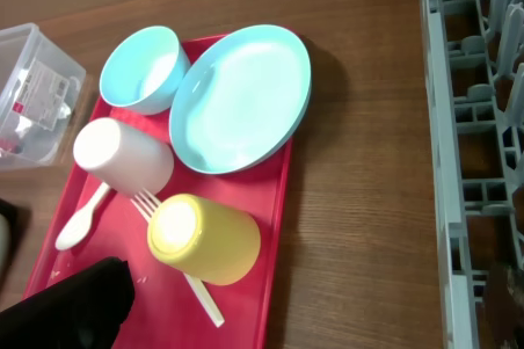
fingertip advance needed to reach the yellow cup at pixel [204, 233] (cm): 16
side shift to align with the spoon at pixel [74, 231] (cm): 27 left
EE vertical move in image to aim at the red tray at pixel [167, 324]: down
